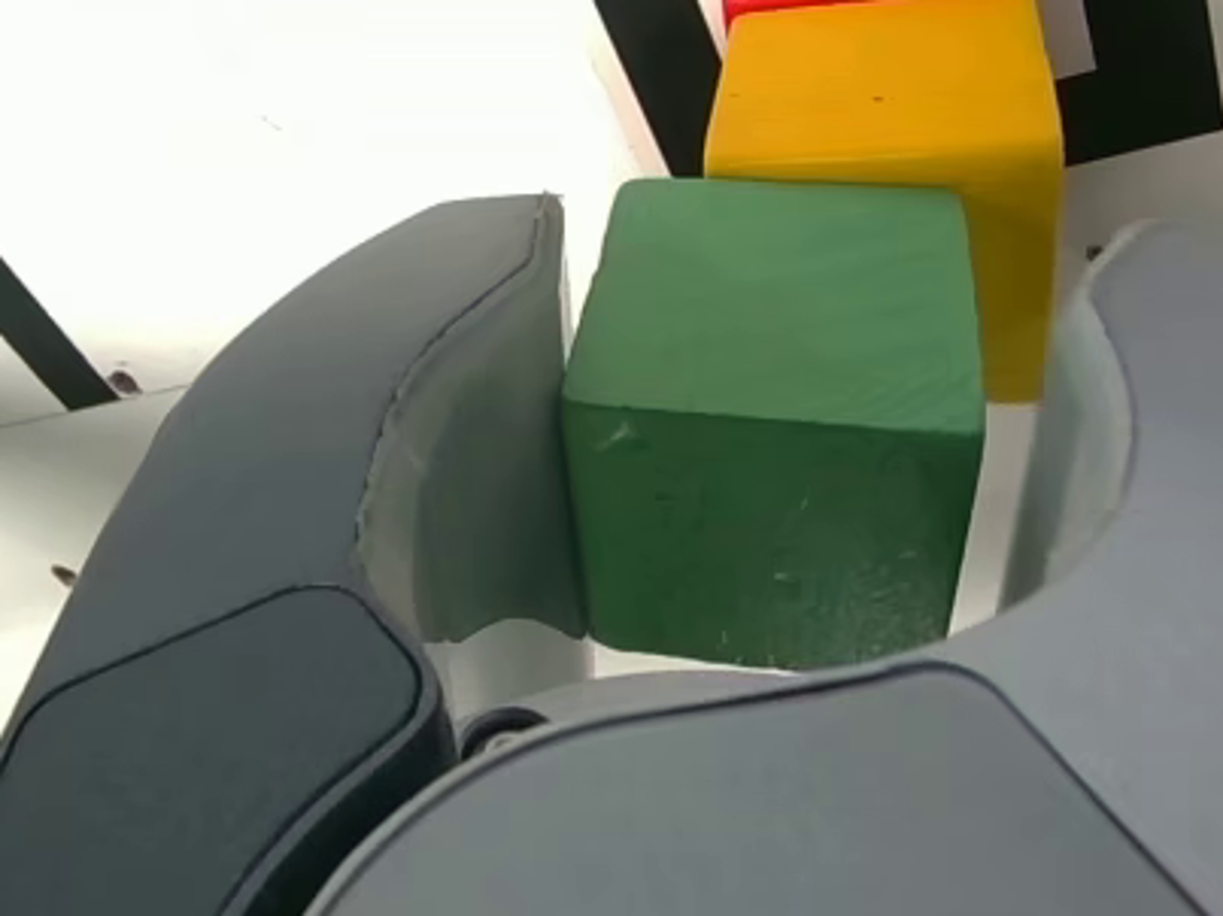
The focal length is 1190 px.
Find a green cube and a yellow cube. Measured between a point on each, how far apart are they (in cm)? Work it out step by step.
Green cube: pixel (772, 404), depth ≈ 10.3 cm
Yellow cube: pixel (918, 89), depth ≈ 14.1 cm
Offset across the image ≈ 4.3 cm
Depth offset = 14.1 - 10.3 = 3.8 cm
Distance = sqrt(offset across the image^2 + depth offset^2) = sqrt(4.3^2 + 3.8^2) = 5.7 cm
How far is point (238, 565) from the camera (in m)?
0.077
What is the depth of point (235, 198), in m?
0.266
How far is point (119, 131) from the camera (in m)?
0.262
